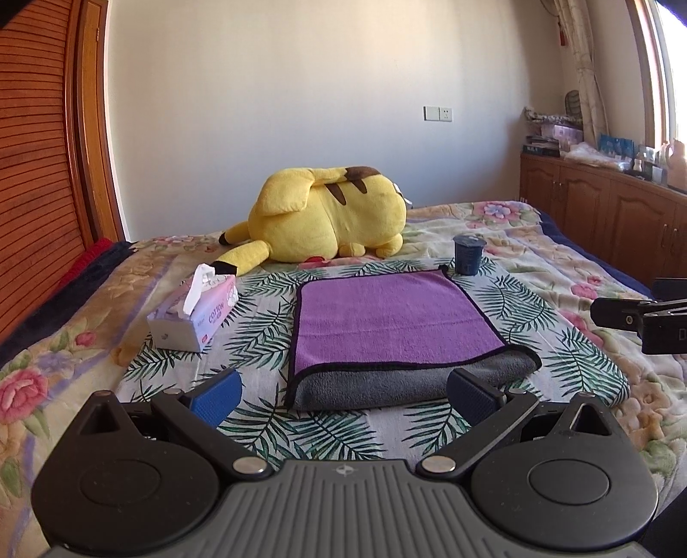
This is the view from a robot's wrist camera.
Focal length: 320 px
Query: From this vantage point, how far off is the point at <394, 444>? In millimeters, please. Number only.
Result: 264
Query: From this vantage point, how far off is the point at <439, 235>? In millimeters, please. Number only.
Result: 873
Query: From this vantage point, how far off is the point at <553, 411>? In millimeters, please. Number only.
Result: 78
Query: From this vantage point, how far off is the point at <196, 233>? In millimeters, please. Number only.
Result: 1659
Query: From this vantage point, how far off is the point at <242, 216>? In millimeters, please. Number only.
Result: 1654
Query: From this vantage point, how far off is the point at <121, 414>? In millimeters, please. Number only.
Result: 70
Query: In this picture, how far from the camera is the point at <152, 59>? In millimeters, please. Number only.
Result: 1136
